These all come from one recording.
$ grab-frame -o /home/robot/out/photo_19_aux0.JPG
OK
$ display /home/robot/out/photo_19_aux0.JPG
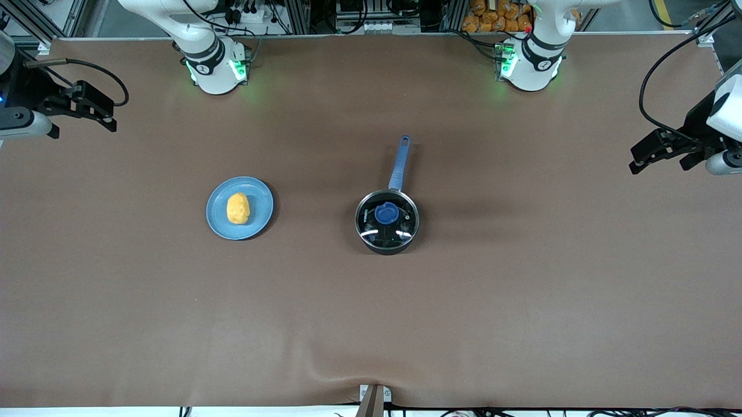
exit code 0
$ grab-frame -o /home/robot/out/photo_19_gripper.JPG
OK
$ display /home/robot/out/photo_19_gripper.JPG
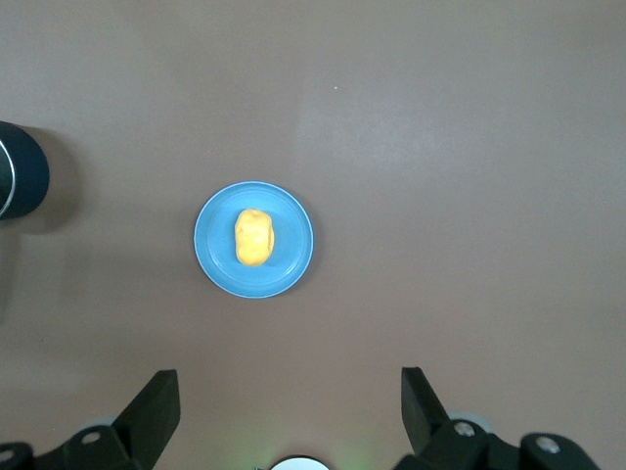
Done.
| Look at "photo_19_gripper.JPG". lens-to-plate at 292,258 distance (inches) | 26 |
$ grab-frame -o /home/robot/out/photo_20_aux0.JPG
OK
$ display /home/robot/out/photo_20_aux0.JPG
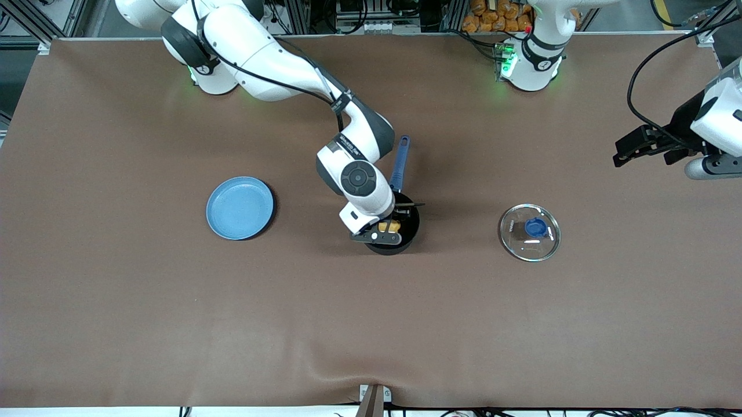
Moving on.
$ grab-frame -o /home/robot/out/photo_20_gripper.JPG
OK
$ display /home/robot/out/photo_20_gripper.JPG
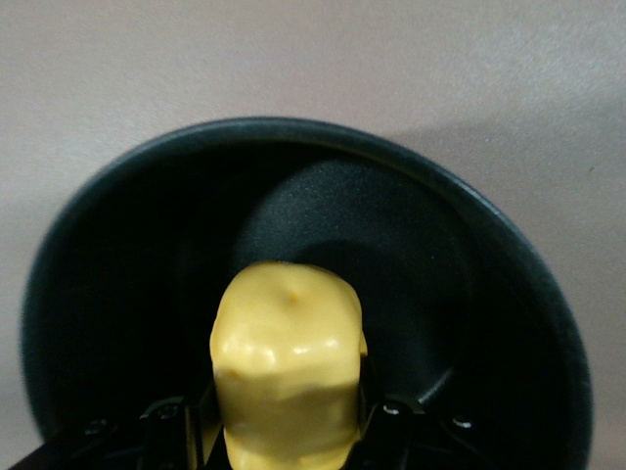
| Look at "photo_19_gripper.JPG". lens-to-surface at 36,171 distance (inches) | 24 |
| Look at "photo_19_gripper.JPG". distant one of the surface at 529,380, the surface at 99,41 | surface at 529,380 |
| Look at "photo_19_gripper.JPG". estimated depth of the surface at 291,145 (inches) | 25 |
